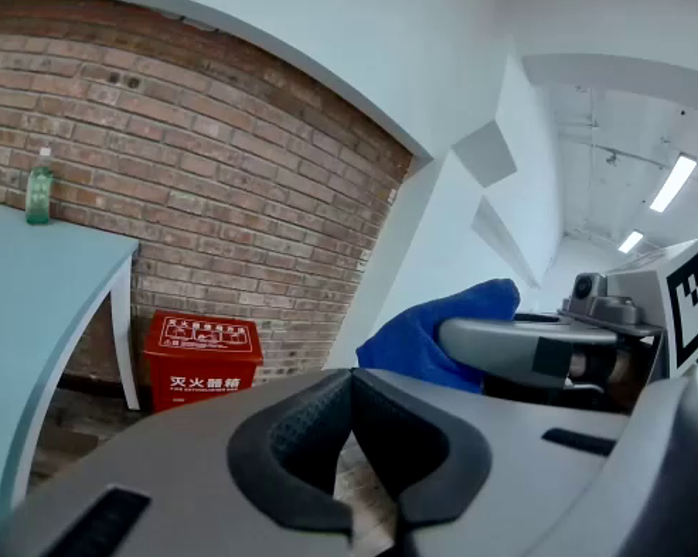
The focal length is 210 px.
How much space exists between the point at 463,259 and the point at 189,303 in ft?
5.800

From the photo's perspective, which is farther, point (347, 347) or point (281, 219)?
point (347, 347)

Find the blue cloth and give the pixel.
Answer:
(408,342)

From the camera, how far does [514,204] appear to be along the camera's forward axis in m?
1.357

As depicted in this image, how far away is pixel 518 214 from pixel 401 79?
155.1cm

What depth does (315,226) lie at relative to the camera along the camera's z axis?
83.7 centimetres

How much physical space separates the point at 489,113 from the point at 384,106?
44.0 cm

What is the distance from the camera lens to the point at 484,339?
0.098 meters

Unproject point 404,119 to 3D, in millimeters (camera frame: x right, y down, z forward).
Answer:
(201, -582, 654)

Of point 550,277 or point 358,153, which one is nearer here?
point 358,153

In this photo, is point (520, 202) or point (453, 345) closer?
point (453, 345)

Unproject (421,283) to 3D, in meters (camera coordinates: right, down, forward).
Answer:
(0.360, 0.027, 1.038)

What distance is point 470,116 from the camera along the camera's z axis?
2.273 feet

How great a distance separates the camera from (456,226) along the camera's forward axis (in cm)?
101.3

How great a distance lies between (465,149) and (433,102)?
0.251m

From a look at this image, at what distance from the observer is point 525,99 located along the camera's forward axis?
27.23 inches

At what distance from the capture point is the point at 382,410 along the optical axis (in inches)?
3.34

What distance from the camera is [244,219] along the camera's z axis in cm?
68.4
